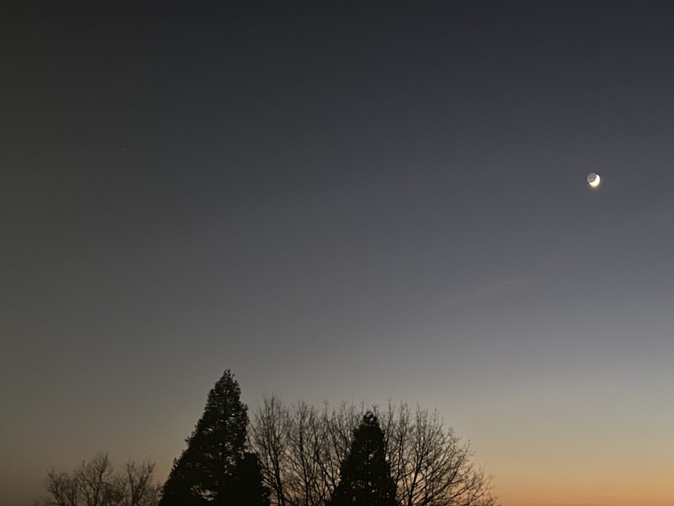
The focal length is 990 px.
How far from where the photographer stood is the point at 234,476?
3783cm

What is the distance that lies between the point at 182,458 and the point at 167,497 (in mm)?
1583

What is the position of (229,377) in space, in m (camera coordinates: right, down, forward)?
(-4.25, 5.09, 40.14)

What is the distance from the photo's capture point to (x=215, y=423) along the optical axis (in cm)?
3926

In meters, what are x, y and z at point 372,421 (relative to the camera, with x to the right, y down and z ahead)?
(1.36, 6.34, 36.60)

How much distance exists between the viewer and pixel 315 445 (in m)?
38.2

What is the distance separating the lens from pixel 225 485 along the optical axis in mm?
37726

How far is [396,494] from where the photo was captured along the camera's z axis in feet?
119

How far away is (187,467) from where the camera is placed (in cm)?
3872

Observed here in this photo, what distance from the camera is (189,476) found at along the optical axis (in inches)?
1519

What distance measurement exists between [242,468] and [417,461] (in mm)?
6697

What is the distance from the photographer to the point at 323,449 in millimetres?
38053

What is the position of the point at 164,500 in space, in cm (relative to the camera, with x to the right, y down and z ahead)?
(-659, 964, 3860)

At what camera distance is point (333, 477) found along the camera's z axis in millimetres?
37725
